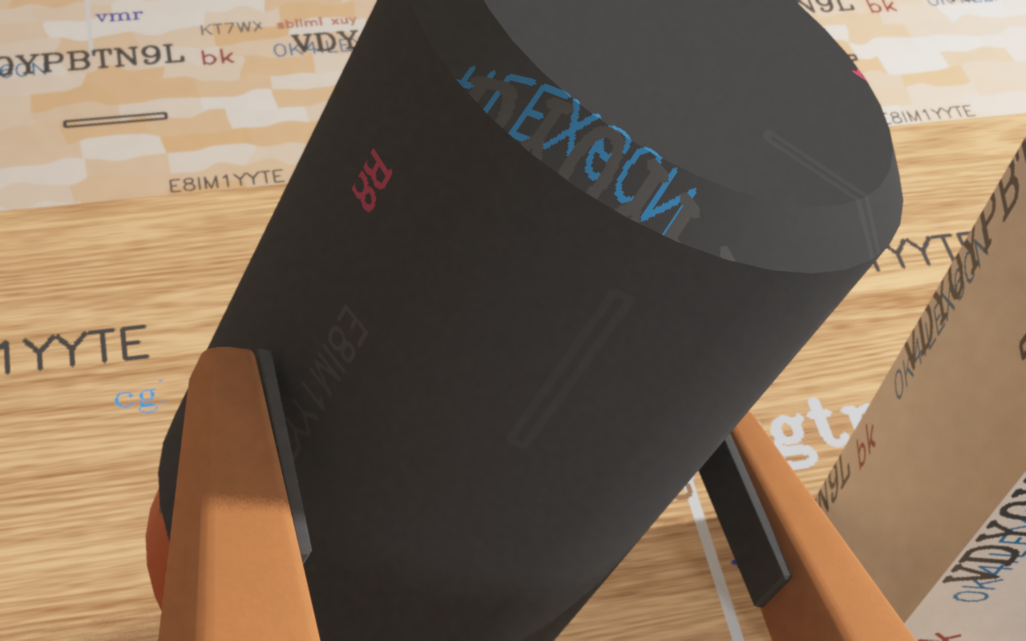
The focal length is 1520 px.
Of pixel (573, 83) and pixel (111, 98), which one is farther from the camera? pixel (111, 98)
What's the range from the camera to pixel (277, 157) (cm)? 131.6
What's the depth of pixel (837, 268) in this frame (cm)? 19.7
